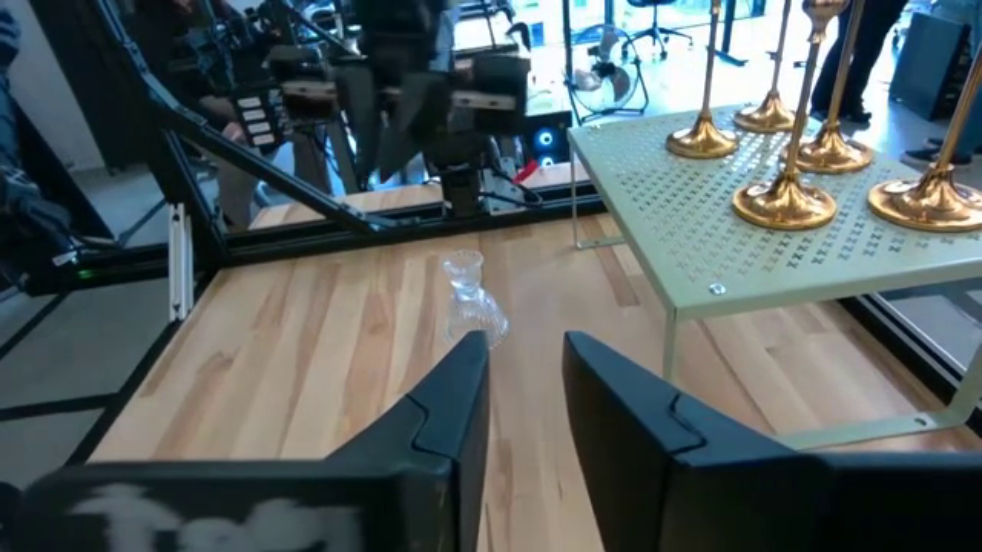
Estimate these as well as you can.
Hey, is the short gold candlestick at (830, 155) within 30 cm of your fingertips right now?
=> Nope.
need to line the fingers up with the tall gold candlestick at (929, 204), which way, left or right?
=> Right, no doubt.
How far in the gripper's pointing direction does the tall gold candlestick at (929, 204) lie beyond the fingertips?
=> It's 21.8 cm.
